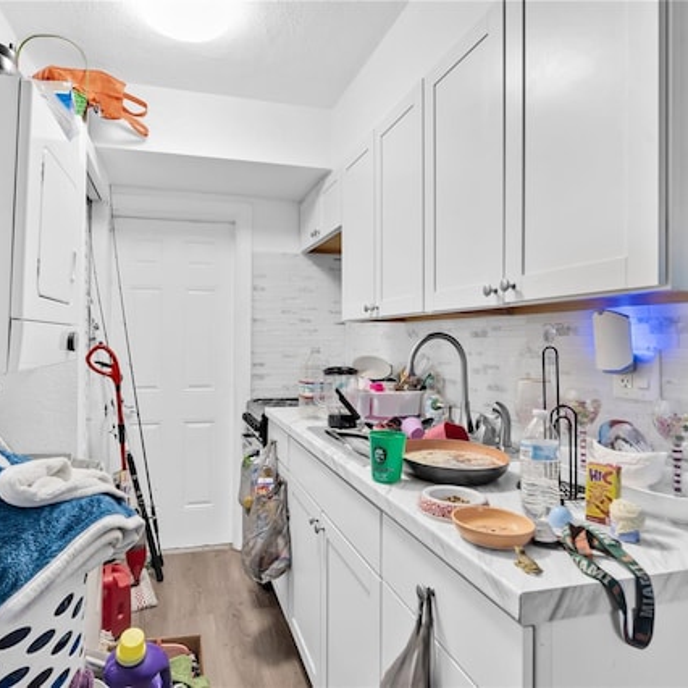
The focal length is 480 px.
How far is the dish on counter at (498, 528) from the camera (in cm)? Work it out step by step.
Edge pixels: (451, 518), (534, 536)
True size ≈ 15.7 cm
Apparent size = √((534 − 451)² + (536 − 518)²) = 85 px
Distance from the camera = focal length × true size ÷ apparent size = 480 × 15.7 ÷ 85 = 88.7 cm
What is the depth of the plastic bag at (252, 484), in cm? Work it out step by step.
Edge pixels: (252, 451), (248, 511)
True size ≈ 30.0 cm
Apparent size = √((252 − 248)² + (511 − 451)²) = 60 px
Distance from the camera = focal length × true size ÷ apparent size = 480 × 30.0 ÷ 60 = 240.0 cm
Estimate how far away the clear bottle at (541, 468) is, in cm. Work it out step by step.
Edge pixels: (537, 409), (540, 541)
True size ≈ 27.1 cm
Apparent size = √((540 − 537)² + (541 − 409)²) = 132 px
Distance from the camera = focal length × true size ÷ apparent size = 480 × 27.1 ÷ 132 = 98.5 cm
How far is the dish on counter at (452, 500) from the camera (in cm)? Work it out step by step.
Edge pixels: (419, 495), (488, 504)
True size ≈ 15.2 cm
Apparent size = √((488 − 419)² + (504 − 495)²) = 70 px
Distance from the camera = focal length × true size ÷ apparent size = 480 × 15.2 ÷ 70 = 104.2 cm
